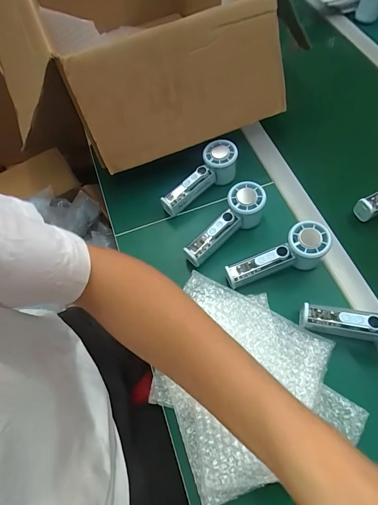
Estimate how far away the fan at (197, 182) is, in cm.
52.8
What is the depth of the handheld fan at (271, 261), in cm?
45.7
